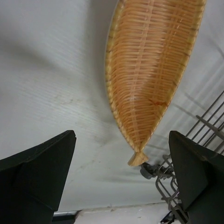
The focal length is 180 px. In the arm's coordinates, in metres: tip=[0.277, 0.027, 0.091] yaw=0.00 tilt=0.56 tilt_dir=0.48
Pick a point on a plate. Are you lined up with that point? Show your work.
Plate: at (149, 69)
Where the gripper would land: (90, 90)
Offset right in the image ≈ 0.075 m
Offset up in the image ≈ 0.012 m
Image right, in the arm's axes = (cos(yaw), sin(yaw)) = (cos(0.00), sin(0.00)) = (1.000, 0.000)
Image up, in the arm's axes = (-sin(yaw), cos(yaw)) = (0.000, 1.000)
Move = offset right × image right + offset up × image up = 0.075 × (1.000, 0.000) + 0.012 × (0.000, 1.000) = (0.075, 0.012) m
Target = tip + move = (0.277, 0.027) + (0.075, 0.012) = (0.352, 0.039) m
Length of the move = √(0.075² + 0.012²) = 0.076 m
Lined up (within 0.02 m)? 0.076 ≥ 0.02, so no
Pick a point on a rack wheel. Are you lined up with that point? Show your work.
Rack wheel: at (149, 170)
Where the gripper would land: (90, 90)
Offset right in the image ≈ 0.082 m
Offset up in the image ≈ -0.186 m
Image right, in the arm's axes = (cos(yaw), sin(yaw)) = (cos(0.00), sin(0.00)) = (1.000, 0.000)
Image up, in the arm's axes = (-sin(yaw), cos(yaw)) = (0.000, 1.000)
Move = offset right × image right + offset up × image up = 0.082 × (1.000, 0.000) + (-0.186) × (0.000, 1.000) = (0.082, -0.186) m
Target = tip + move = (0.277, 0.027) + (0.082, -0.186) = (0.359, -0.159) m
Length of the move = √(0.082² + (-0.186)²) = 0.203 m
Lined up (within 0.02 m)? 0.203 ≥ 0.02, so no
